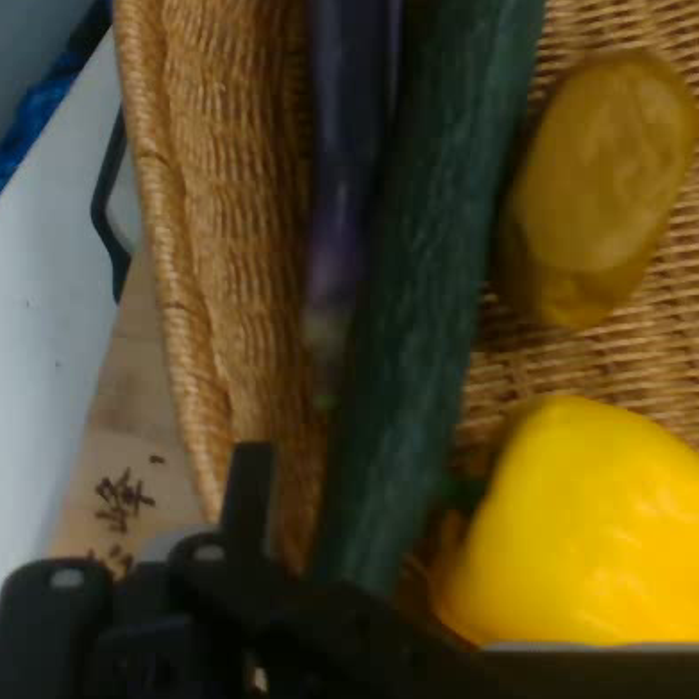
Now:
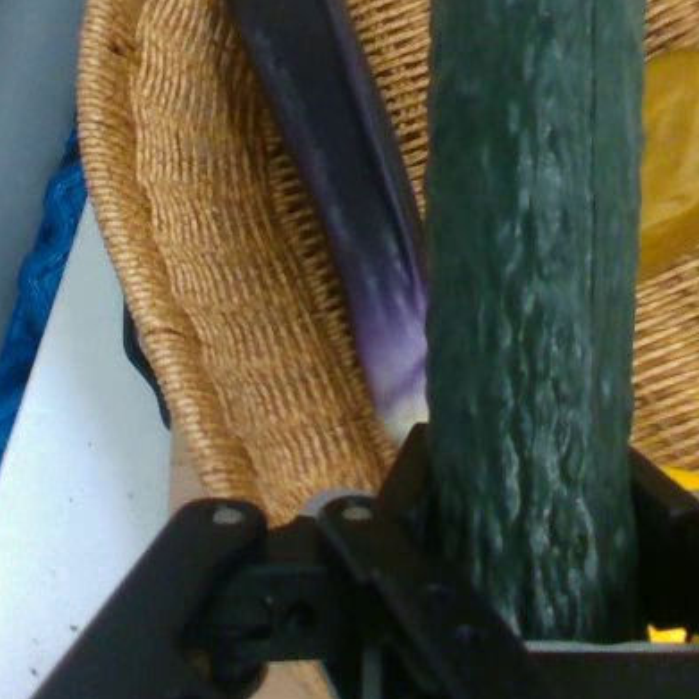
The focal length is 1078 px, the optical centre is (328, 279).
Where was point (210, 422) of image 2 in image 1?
[182, 259]
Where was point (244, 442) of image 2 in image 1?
[206, 300]
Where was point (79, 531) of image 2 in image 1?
out of view
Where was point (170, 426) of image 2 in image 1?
[117, 299]
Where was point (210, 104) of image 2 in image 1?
out of view
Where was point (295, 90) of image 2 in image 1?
out of view
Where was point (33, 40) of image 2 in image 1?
out of view
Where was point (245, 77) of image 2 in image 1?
out of view
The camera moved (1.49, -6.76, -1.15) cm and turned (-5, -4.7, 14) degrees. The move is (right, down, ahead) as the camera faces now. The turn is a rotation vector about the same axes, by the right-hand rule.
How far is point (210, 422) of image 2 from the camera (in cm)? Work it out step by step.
Match in image 1: (182, 259)
Lens distortion: small
Corrected for the turn = (182, 259) rotated by (5, 4.7, -14) degrees = (258, 191)
Parallax in y = 191 − 422 = -231 px
Pixels from centre = 191 − 279 = -88 px
Depth = (focal length × move down − pixels from centre × move ahead) ÷ parallax = (1078 × (-6.76) − (-88) × (-1.15)) ÷ (-231) = (-7287.28 − 101.2) ÷ (-231) = -7388.48 ÷ (-231) = 32.0 cm
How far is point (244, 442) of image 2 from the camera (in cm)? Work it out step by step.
Match in image 1: (206, 300)
Lens distortion: small
Corrected for the turn = (206, 300) rotated by (5, 4.7, -14) degrees = (291, 225)
Parallax in y = 225 − 442 = -217 px
Pixels from centre = 225 − 279 = -54 px
Depth = (focal length × move down − pixels from centre × move ahead) ÷ parallax = (1078 × (-6.76) − (-54) × (-1.15)) ÷ (-217) = (-7287.28 − 62.1) ÷ (-217) = -7349.38 ÷ (-217) = 33.9 cm
